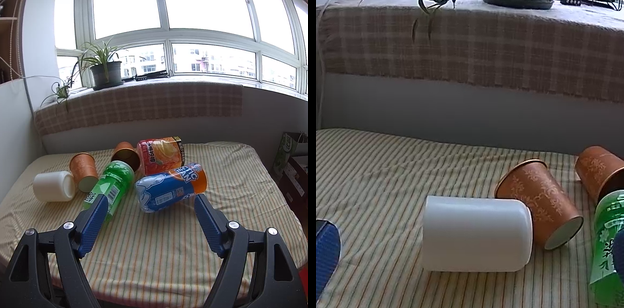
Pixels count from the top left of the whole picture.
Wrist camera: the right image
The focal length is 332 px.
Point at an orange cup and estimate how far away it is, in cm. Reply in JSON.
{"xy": [540, 202], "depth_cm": 32.5}
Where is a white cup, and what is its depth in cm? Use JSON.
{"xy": [477, 234], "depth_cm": 27.5}
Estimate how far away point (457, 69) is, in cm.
57.0
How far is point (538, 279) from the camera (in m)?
0.30
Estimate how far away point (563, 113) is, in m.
0.58
